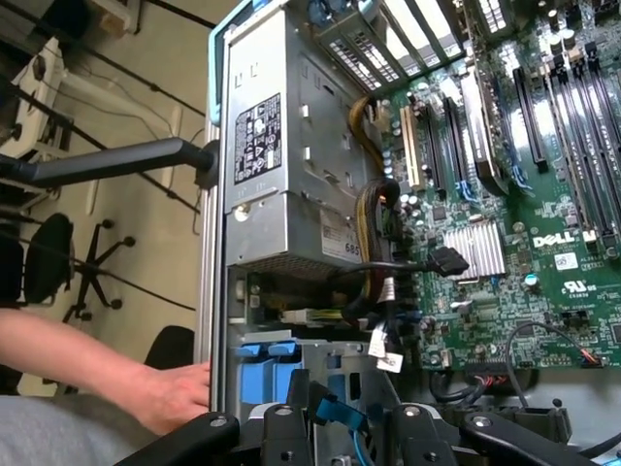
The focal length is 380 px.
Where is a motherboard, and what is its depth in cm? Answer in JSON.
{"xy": [501, 152], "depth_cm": 28.1}
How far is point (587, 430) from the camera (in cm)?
26.6
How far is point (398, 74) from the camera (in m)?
0.390
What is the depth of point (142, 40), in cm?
314.9
